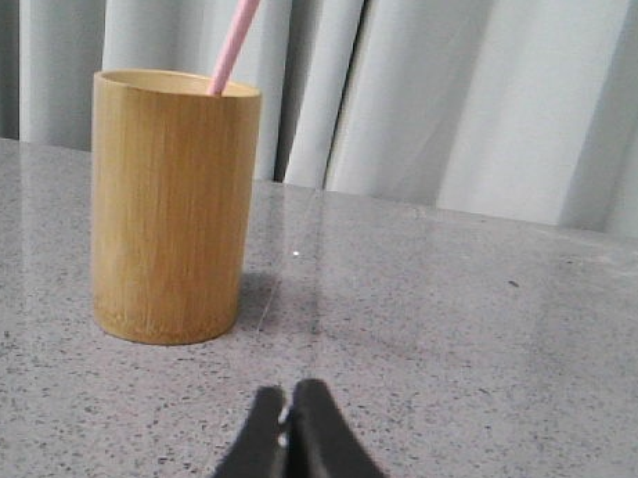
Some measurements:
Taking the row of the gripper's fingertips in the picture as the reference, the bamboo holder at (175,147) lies above it.
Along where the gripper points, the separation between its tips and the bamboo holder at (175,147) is 8.2 inches.
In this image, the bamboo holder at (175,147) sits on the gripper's left.
